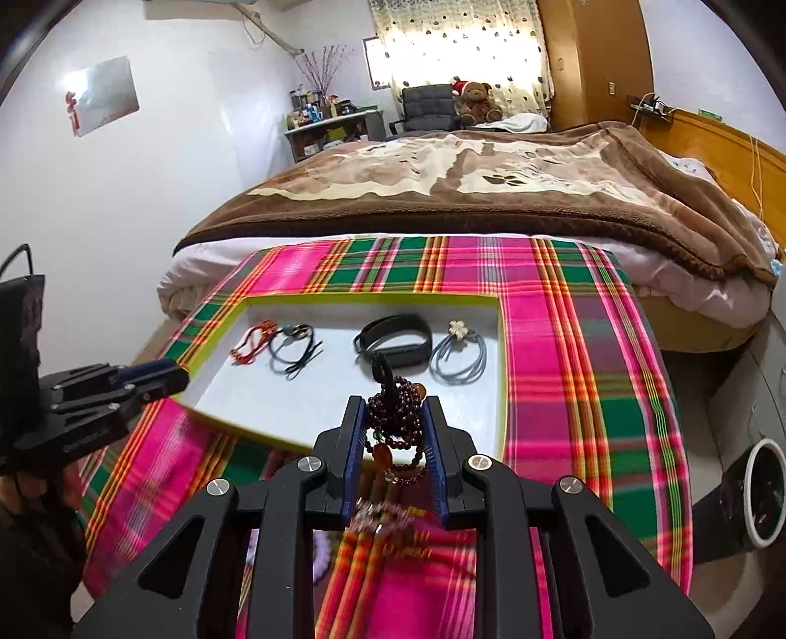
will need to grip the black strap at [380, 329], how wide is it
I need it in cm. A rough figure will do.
roughly 7 centimeters

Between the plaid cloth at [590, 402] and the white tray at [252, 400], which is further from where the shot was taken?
the white tray

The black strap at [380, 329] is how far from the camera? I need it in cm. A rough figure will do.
roughly 27 centimeters

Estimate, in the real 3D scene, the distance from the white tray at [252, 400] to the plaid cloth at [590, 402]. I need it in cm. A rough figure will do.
roughly 28 centimeters

